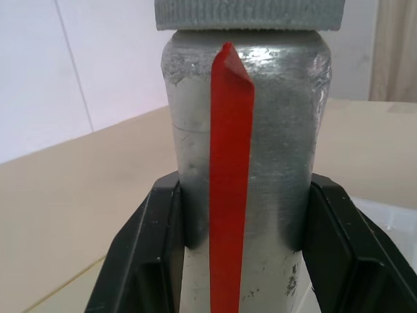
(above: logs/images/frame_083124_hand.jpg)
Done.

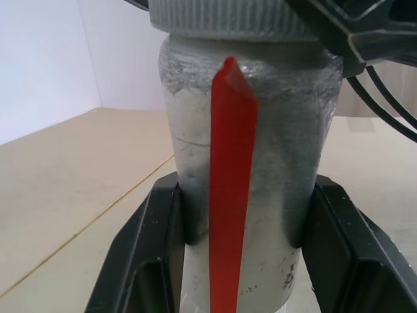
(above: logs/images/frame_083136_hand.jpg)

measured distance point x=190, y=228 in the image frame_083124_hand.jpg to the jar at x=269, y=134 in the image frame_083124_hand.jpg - 37 millimetres
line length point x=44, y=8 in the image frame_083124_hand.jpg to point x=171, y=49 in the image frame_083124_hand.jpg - 631 millimetres
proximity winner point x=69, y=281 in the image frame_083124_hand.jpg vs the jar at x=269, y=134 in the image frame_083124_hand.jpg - the jar at x=269, y=134 in the image frame_083124_hand.jpg
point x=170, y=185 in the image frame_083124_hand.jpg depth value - 82 millimetres
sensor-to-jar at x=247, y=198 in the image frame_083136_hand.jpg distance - 67 millimetres
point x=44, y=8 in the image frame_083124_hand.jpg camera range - 553 millimetres
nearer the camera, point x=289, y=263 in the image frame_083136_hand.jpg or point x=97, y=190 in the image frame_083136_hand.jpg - point x=289, y=263 in the image frame_083136_hand.jpg
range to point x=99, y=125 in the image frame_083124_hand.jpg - 665 millimetres
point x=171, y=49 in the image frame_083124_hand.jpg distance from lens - 68 millimetres
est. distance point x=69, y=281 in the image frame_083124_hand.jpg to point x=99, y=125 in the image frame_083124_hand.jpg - 484 millimetres
